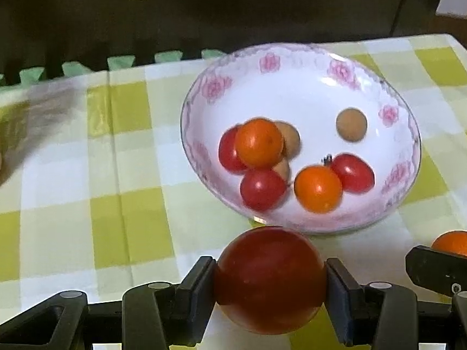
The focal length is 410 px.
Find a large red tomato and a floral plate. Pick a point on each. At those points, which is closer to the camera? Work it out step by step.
Large red tomato: at (270, 278), depth ≈ 12.9 cm
Floral plate: at (404, 122), depth ≈ 31.4 cm
Compare the depths: 12.9 < 31.4
Closer to the camera: large red tomato
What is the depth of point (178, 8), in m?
0.34
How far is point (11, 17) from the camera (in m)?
0.29
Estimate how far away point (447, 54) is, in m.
0.41
